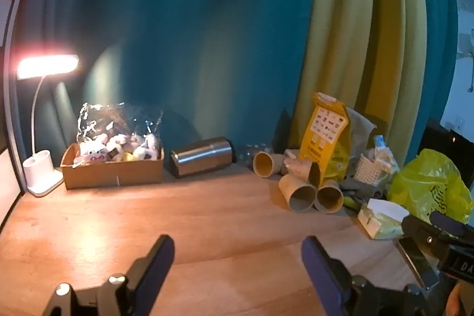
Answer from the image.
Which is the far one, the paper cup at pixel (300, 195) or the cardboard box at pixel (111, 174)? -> I think the paper cup.
